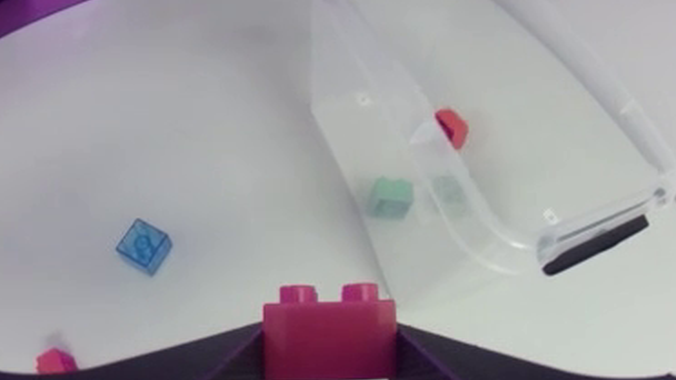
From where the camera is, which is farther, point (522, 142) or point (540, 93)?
point (522, 142)

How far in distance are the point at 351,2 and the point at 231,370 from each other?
0.22 m

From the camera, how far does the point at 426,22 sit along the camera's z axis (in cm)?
38.1

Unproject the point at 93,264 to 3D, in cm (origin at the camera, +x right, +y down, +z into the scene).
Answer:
(-20.0, 5.7, 29.2)

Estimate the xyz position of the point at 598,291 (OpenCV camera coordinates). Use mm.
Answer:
(265, 98, 350)

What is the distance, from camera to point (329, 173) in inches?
14.80

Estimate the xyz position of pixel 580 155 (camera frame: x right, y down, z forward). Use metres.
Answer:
(0.188, -0.030, 0.281)

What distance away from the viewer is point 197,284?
29.9 cm

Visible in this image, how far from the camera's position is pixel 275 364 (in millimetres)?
90

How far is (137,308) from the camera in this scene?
28.0 cm

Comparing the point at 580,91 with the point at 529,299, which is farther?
the point at 529,299

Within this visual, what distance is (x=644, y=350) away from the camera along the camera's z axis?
0.32m

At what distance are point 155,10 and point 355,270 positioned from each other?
1.440ft

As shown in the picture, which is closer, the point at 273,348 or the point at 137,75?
the point at 273,348

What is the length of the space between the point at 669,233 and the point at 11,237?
747 millimetres

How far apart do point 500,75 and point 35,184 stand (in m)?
0.45

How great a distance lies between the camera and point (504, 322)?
319mm

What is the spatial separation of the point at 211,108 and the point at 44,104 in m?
0.21

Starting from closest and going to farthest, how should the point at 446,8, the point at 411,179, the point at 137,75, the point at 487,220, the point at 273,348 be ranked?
the point at 273,348 → the point at 487,220 → the point at 411,179 → the point at 446,8 → the point at 137,75

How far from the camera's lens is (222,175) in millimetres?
357

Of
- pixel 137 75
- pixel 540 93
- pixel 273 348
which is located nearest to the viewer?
pixel 273 348

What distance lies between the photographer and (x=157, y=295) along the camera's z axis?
0.948 feet

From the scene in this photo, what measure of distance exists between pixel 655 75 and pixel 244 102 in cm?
54.6
